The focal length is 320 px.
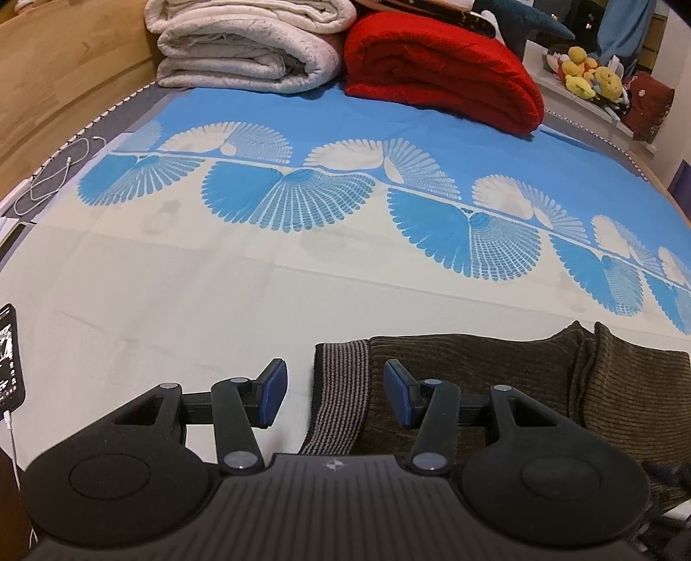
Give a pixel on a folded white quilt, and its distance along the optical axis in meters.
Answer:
[242, 43], 0.629 meters

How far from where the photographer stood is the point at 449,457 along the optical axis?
0.198ft

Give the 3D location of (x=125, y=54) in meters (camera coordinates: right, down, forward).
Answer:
(-0.622, -0.692, 0.587)

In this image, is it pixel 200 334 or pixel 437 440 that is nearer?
pixel 437 440

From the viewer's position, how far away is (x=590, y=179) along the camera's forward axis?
676 mm

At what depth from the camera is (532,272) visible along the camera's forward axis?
1.361 feet

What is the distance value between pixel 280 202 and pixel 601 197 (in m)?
0.827

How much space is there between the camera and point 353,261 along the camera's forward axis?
39.0cm

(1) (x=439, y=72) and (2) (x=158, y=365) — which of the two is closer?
(2) (x=158, y=365)

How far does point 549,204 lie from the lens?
54.3 centimetres

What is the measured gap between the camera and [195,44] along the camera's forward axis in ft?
2.066

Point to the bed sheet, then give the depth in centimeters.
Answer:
(216, 302), 33.6 centimeters

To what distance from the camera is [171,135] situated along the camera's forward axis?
55.6 cm

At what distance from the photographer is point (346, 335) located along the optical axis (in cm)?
32.9

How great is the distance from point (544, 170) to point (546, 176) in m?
0.034

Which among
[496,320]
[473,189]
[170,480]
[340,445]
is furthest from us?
[473,189]

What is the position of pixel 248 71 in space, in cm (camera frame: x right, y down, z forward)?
(-23.8, -57.9, 68.5)

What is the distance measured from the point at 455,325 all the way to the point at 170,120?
73.5cm

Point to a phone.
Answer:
[11,354]

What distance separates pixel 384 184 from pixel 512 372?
346mm

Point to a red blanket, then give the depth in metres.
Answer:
(445, 65), 0.615 metres
